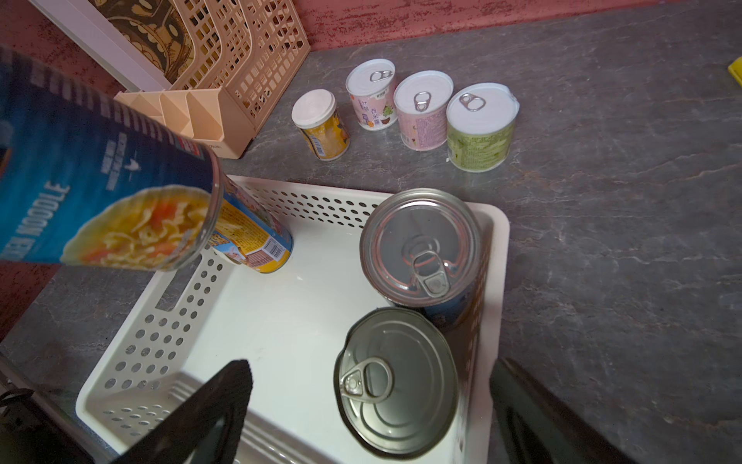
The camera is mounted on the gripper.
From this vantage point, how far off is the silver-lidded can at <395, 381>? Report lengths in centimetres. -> I'd say 15.4 cm.
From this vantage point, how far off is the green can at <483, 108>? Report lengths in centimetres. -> I'd say 29.4 cm.
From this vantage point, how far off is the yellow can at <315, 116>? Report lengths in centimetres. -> I'd say 35.5 cm.
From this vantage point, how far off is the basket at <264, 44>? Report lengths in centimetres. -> I'd say 49.0 cm.
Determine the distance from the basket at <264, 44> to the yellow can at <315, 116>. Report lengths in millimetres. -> Close to 258 mm.
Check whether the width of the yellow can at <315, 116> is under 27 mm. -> No
